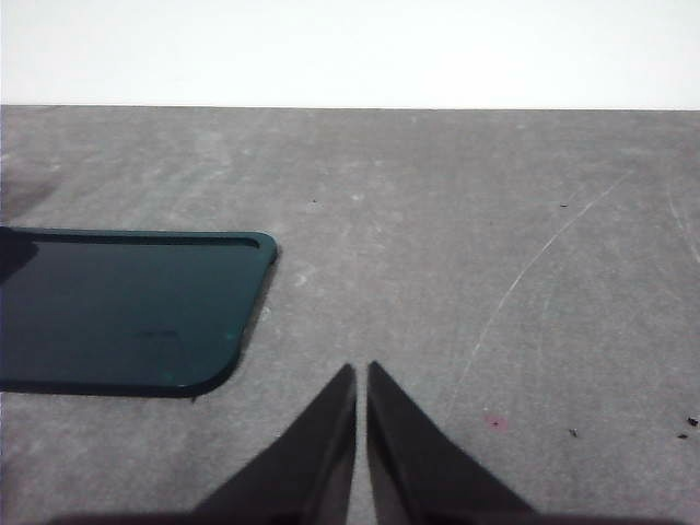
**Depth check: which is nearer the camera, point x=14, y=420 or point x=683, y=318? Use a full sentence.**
Point x=14, y=420 and point x=683, y=318 differ in depth, and the closer of them is point x=14, y=420.

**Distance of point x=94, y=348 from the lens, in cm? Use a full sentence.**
The estimated depth of point x=94, y=348 from the camera is 29 cm.

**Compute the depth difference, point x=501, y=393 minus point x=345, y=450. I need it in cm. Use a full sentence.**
The depth of point x=501, y=393 minus the depth of point x=345, y=450 comes out to 17 cm.

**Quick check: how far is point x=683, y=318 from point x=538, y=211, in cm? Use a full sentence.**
The actual distance between point x=683, y=318 and point x=538, y=211 is close to 15 cm.

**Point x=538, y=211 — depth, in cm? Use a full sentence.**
Point x=538, y=211 is at a depth of 43 cm.

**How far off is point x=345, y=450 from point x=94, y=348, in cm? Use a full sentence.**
In the real scene, point x=94, y=348 and point x=345, y=450 are separated by 25 cm, point to point.

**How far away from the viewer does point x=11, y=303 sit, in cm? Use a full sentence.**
Judging by eye, point x=11, y=303 is 33 cm from the camera.

